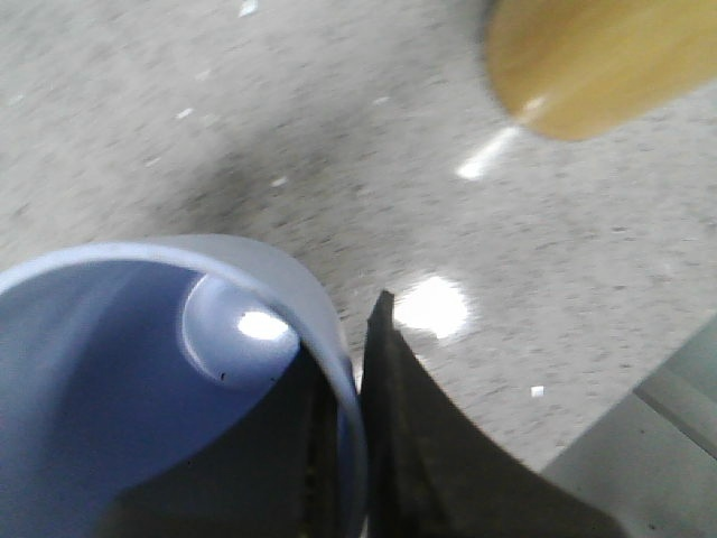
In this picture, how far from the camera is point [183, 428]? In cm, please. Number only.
16.4
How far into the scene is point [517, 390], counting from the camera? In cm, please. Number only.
24.2
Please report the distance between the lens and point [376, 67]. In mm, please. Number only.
246
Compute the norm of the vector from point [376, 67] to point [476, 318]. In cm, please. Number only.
12.0
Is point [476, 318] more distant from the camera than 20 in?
no
